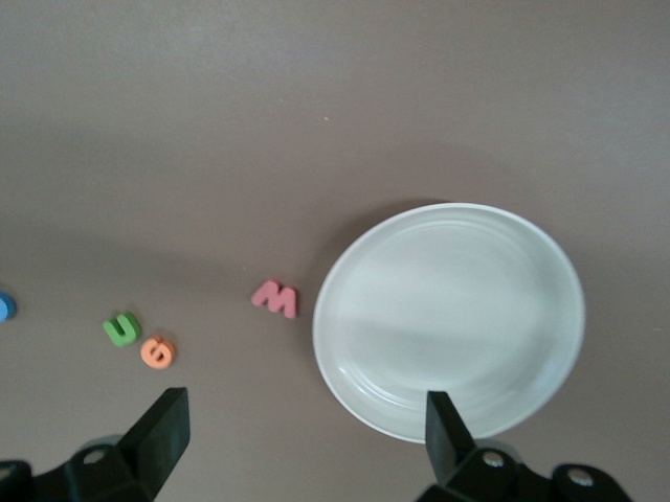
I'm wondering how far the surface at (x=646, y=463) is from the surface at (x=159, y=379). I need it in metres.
0.435 m

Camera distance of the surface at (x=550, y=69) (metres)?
0.269 m

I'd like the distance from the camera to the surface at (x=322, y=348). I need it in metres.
0.311 m

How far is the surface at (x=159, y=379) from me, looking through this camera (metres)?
0.351 m

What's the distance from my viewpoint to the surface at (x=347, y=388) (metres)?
0.324 m

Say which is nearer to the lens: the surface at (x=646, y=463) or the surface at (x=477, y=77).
the surface at (x=477, y=77)

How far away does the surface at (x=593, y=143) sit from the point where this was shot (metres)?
0.282 m

